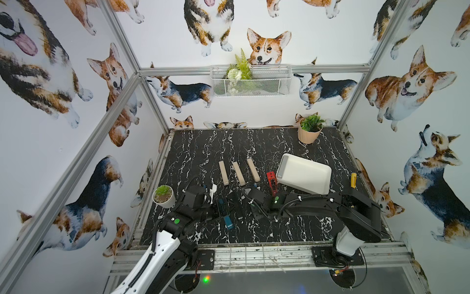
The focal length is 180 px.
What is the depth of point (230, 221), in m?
0.829
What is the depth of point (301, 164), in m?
1.033
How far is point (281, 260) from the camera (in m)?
0.758
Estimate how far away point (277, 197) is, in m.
0.631
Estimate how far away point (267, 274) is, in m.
0.742
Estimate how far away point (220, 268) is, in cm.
73.3
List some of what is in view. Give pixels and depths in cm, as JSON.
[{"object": "beige plier", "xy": [225, 175], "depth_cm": 98.3}, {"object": "white storage tray", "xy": [311, 177], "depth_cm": 102.3}, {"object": "black plier", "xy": [239, 211], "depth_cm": 88.5}, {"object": "teal plier", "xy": [229, 224], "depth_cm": 82.3}, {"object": "small white potted succulent", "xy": [164, 196], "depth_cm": 84.8}]
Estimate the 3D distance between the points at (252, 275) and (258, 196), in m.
0.358
